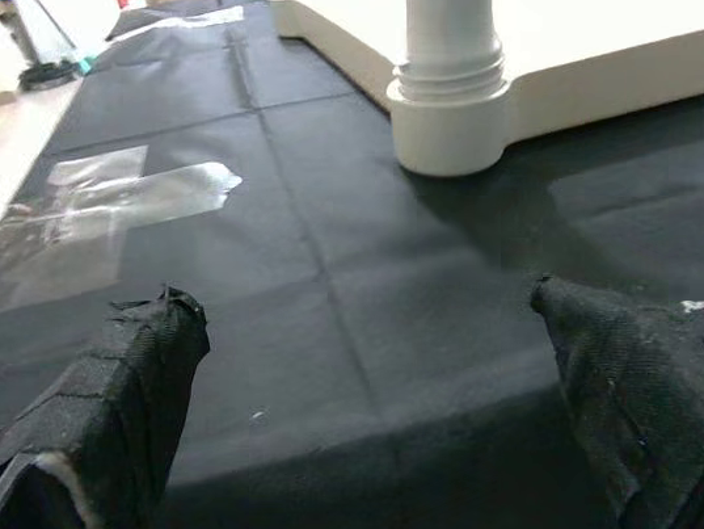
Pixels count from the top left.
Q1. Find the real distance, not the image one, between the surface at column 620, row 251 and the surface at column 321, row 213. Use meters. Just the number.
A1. 0.129

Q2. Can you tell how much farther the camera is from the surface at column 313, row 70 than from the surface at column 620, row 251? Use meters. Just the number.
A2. 0.247

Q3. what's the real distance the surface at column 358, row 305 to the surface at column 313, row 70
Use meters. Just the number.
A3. 0.310

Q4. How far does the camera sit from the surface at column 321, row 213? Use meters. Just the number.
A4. 0.256

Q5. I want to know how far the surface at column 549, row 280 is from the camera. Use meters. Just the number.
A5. 0.102

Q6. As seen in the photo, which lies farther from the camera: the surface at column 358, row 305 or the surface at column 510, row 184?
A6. surface at column 510, row 184

